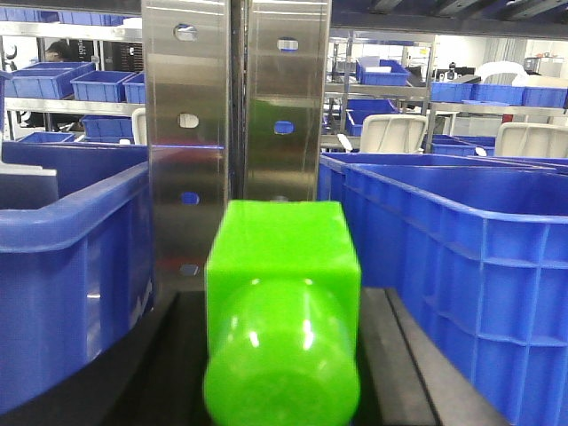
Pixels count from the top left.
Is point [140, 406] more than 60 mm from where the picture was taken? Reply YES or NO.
YES.
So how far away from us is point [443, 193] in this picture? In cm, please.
68
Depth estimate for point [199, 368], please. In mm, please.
89
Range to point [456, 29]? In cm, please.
99
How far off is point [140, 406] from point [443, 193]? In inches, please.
26
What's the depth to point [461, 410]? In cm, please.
7
